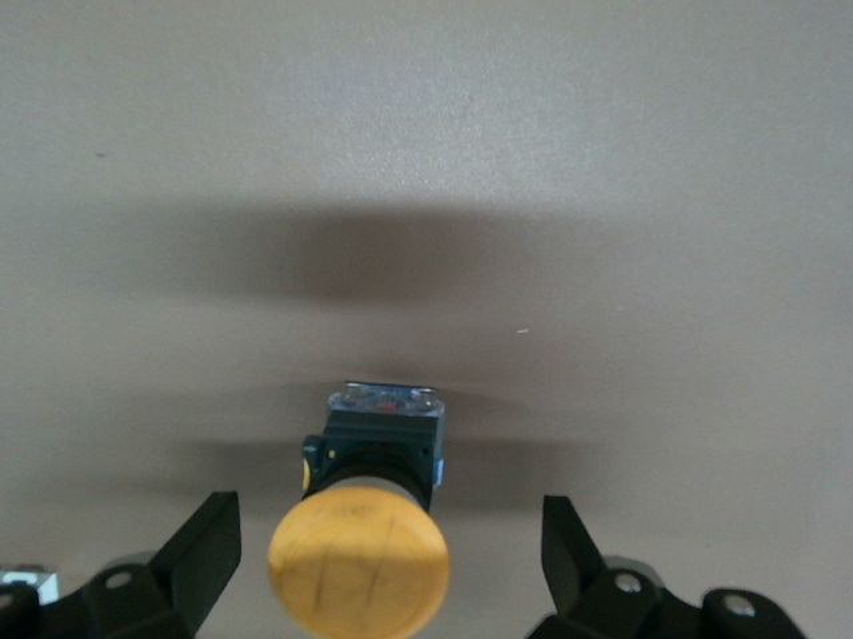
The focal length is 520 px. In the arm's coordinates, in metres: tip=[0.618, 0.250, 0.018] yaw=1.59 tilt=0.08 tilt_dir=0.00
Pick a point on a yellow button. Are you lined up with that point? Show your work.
Yellow button: at (357, 565)
Where the gripper would land: (399, 475)
Offset right in the image: about -0.004 m
Offset up in the image: about 0.022 m (measured parallel to the ground, though from here the point appears below the landing spot)
Image right, in the arm's axes = (cos(yaw), sin(yaw)) = (cos(1.59), sin(1.59)) = (-0.019, 1.000)
Image up, in the arm's axes = (-sin(yaw), cos(yaw)) = (-1.000, -0.019)
Move = offset right * image right + offset up * image up = -0.004 * (-0.019, 1.000) + 0.022 * (-1.000, -0.019) = (-0.022, -0.004) m
Goal = tip + move = (0.618, 0.250) + (-0.022, -0.004) = (0.596, 0.246) m
Length of the move = sqrt((-0.022)^2 + (-0.004)^2) = 0.022 m
Lined up (within 0.02 m)? 0.022 >= 0.02, so no
